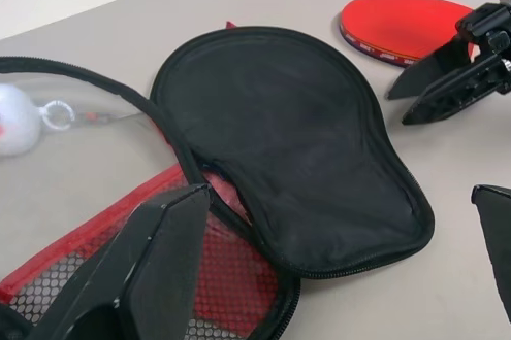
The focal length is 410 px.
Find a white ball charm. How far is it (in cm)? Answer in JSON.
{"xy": [11, 121], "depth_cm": 25.4}
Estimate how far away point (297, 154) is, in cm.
28.8
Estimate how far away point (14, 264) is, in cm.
21.9
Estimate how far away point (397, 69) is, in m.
0.38
